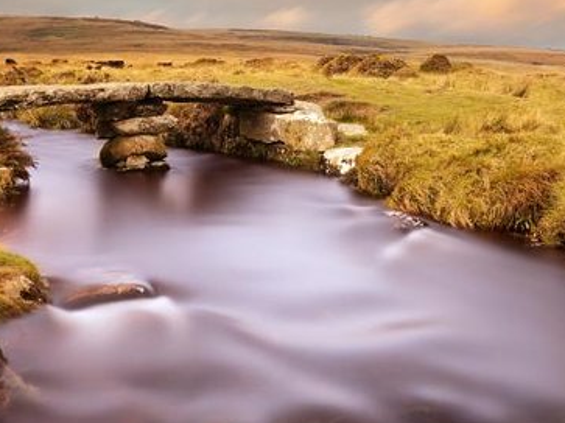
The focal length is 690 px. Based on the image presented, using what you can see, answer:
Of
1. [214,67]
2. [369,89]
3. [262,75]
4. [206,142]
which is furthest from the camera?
[214,67]

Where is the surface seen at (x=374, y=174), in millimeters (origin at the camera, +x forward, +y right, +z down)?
(15862, 2119, -846)

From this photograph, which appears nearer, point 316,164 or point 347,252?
point 347,252

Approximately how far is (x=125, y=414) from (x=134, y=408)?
0.13 meters

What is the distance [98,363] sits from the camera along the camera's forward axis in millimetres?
7117

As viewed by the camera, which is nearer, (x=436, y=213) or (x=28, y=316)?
(x=28, y=316)

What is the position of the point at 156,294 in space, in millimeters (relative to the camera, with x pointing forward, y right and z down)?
(9432, -1742, 1149)

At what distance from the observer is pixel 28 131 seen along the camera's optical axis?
1068 inches

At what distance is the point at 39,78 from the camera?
4384 centimetres

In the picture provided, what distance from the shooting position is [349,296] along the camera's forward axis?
977 centimetres

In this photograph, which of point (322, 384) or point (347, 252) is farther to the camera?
point (347, 252)

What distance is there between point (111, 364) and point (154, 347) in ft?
2.10

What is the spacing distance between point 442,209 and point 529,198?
5.38 ft

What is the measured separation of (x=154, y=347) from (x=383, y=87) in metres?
23.2

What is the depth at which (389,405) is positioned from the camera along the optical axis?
21.6 ft

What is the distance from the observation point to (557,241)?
37.9 ft

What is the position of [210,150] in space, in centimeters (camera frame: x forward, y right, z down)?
(2277, -238, -205)

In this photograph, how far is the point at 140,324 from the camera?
827 cm

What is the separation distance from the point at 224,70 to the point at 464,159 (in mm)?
32160

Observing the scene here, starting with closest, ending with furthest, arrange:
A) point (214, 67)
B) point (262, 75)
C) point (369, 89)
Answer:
point (369, 89) < point (262, 75) < point (214, 67)

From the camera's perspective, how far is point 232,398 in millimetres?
6604

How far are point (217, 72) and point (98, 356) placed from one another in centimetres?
3619

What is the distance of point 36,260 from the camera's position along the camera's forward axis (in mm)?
10739
